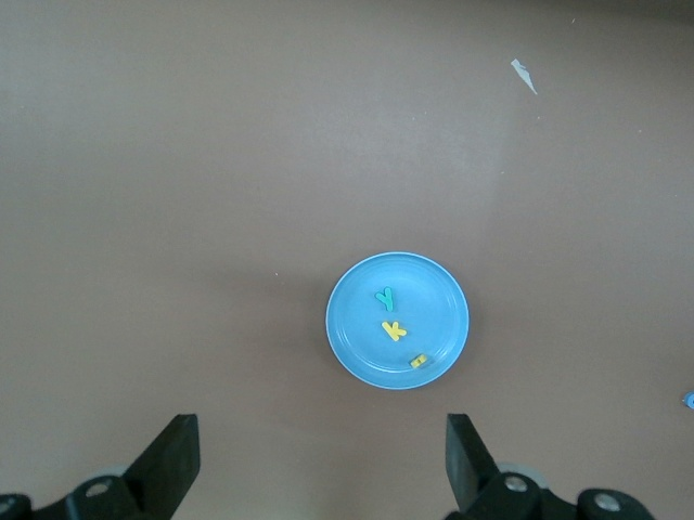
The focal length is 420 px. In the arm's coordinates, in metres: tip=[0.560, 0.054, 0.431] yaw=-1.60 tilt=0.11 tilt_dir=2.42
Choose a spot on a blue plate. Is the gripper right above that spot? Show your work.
Blue plate: at (396, 308)
Going straight down, the gripper lands at: (365, 254)
Error right in the picture ≈ 0.043 m
Error up in the picture ≈ -0.077 m
Picture right, in the arm's axes = (cos(yaw), sin(yaw)) = (cos(-1.60), sin(-1.60)) = (-0.029, -1.000)
Picture up, in the arm's axes = (-sin(yaw), cos(yaw)) = (1.000, -0.029)
Move = error right × picture right + error up × picture up = 0.043 × (-0.029, -1.000) + (-0.077) × (1.000, -0.029) = (-0.078, -0.041) m
Goal = tip + move = (0.560, 0.054) + (-0.078, -0.041) = (0.482, 0.013) m
Length of the move = √((-0.078)² + (-0.041)²) = 0.088 m
Lined up (within 0.02 m)? 0.088 ≥ 0.02, so no
